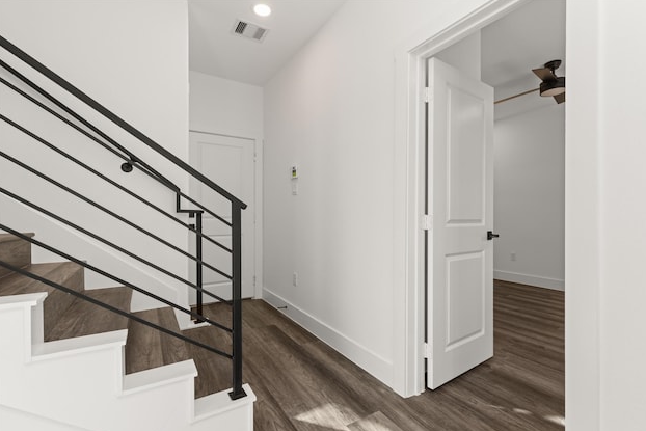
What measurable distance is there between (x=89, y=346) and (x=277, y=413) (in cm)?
106

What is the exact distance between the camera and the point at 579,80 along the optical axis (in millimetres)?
1210

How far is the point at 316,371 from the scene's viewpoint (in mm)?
2247

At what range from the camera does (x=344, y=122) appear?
257 centimetres

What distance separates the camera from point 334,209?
271 centimetres

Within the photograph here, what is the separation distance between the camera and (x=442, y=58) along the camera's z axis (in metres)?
2.38

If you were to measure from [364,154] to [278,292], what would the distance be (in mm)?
2086

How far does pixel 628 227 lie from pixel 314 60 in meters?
2.70

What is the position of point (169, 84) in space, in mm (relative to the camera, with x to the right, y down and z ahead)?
(-1151, -985, 2447)

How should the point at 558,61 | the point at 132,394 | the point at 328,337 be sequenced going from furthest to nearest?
the point at 558,61, the point at 328,337, the point at 132,394

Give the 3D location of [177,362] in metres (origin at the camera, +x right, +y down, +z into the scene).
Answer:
(-0.64, 0.64, 1.41)

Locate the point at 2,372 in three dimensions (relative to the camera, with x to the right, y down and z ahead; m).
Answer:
(-0.99, 0.49, 1.01)

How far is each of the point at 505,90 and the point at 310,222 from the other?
367 centimetres

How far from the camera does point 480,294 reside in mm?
2340

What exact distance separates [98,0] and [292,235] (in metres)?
2.41

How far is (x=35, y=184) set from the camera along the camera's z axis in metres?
2.09

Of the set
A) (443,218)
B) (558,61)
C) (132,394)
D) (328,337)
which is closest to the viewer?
(132,394)

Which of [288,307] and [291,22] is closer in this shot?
[291,22]

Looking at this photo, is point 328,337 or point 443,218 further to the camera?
point 328,337

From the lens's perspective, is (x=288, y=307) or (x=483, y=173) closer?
(x=483, y=173)

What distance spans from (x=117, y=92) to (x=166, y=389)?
2.04m

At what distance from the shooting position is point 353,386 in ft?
6.70

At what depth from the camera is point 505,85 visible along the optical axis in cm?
446
